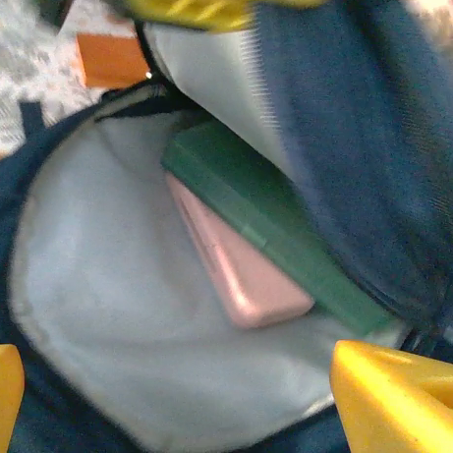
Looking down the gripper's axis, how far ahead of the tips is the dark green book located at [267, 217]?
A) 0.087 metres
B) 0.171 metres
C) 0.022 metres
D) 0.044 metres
B

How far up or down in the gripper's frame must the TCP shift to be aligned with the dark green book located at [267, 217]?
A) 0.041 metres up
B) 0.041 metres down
B

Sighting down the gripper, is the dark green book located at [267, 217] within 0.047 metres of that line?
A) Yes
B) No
B

